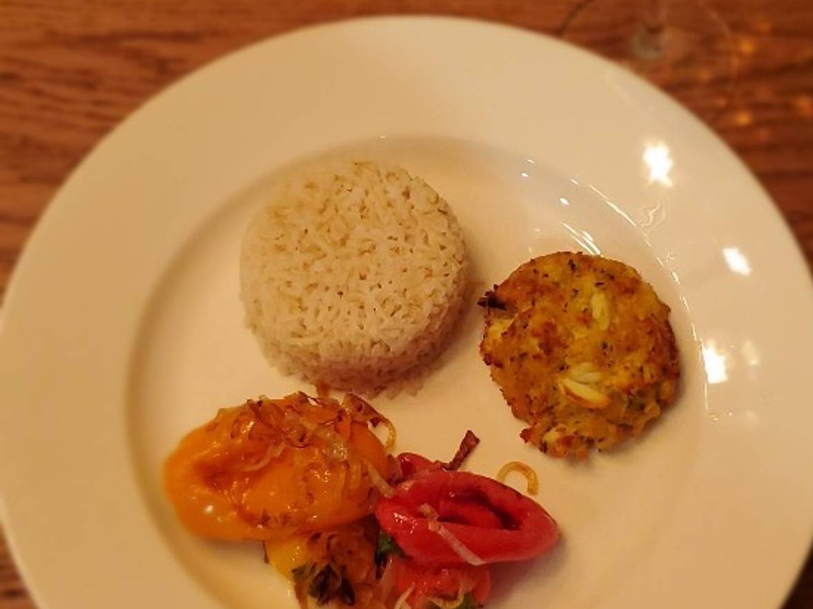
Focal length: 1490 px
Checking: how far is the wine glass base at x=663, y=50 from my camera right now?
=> About 0.584 m
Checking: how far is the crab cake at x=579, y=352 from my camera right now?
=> About 0.484 m
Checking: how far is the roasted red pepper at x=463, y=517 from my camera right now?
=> About 0.464 m
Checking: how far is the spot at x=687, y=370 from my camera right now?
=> About 0.501 m
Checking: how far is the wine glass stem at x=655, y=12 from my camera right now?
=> About 0.570 m
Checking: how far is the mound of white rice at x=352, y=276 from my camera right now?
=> About 0.508 m
